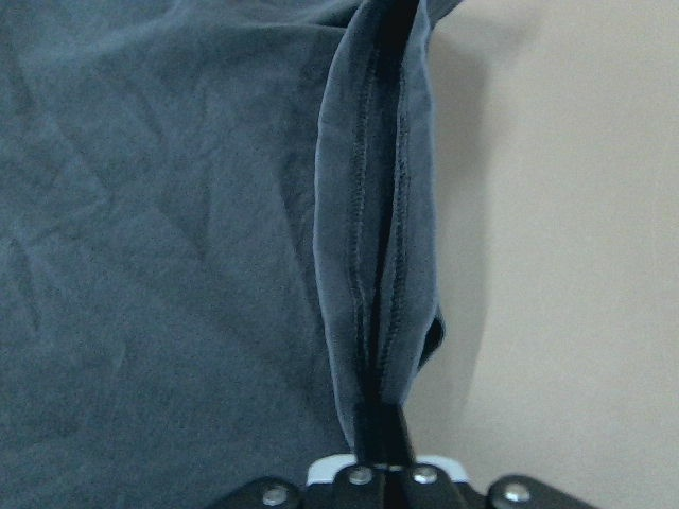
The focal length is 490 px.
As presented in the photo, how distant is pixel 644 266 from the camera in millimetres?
217

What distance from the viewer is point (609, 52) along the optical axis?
26.7 cm

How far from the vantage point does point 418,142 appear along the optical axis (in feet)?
0.63

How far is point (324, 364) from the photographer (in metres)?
0.19

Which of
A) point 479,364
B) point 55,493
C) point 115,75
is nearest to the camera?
point 55,493

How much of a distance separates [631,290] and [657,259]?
21mm

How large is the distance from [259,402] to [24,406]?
8.5 cm

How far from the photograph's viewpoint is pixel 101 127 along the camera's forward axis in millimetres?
225

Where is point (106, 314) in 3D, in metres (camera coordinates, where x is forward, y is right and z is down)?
(0.193, -0.092, 0.024)

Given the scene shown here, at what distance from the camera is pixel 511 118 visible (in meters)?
0.25

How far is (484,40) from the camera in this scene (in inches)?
10.57

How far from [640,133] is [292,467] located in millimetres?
230

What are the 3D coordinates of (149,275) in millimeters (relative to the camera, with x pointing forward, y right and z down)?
(199, -78, 9)

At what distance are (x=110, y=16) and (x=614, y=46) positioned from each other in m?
0.27

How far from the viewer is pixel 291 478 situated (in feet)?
0.56

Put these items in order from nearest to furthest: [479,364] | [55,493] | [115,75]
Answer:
[55,493], [479,364], [115,75]

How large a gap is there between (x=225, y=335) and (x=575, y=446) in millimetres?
138

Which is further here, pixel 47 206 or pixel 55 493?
pixel 47 206

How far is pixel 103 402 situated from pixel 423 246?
0.431 ft

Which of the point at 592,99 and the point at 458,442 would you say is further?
the point at 592,99

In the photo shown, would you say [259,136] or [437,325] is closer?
[437,325]

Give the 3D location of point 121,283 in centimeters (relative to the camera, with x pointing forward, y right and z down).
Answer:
(19.8, -8.8, 1.2)

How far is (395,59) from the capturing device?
0.675 ft
